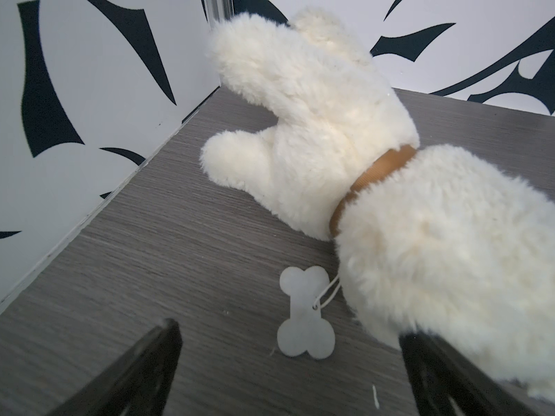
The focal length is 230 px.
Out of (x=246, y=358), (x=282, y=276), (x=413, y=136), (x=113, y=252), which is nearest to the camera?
(x=413, y=136)

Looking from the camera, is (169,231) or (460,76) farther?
(460,76)

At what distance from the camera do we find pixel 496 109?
328 mm

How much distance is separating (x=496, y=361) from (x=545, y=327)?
0.058 feet

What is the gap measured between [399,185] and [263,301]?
0.112 meters

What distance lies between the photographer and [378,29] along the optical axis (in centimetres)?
32.8

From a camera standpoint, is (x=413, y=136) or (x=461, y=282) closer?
(x=461, y=282)

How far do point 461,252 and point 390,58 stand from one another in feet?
1.228

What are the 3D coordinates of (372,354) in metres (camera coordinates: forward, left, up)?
(0.143, -0.059, -0.084)

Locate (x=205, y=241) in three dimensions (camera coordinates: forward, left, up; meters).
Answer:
(0.192, 0.058, -0.025)

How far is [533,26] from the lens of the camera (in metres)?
0.275

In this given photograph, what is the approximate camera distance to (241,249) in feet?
0.608

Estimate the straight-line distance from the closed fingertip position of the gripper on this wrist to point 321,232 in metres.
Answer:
0.052

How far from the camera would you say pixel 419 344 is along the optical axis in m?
0.077

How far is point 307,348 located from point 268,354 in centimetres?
2.4

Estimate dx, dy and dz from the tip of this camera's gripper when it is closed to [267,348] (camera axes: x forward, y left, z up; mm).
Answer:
(48, 10, -33)

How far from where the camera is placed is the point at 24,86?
0.206 m

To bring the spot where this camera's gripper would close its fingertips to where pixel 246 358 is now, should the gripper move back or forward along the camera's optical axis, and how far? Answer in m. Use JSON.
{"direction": "forward", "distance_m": 0.046}

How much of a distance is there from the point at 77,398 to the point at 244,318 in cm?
9.7

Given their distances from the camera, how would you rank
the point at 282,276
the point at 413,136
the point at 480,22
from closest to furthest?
the point at 413,136 < the point at 282,276 < the point at 480,22

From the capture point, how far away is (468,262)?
74 millimetres

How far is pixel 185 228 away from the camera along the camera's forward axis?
0.201m

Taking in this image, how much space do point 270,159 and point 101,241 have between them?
0.162m

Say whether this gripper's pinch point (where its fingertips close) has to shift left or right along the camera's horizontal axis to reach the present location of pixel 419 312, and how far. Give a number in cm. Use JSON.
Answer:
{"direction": "right", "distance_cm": 4.4}

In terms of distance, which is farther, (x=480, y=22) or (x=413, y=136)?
(x=480, y=22)

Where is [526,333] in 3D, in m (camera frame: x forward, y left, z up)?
(0.070, -0.077, -0.036)

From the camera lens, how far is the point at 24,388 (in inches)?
5.45
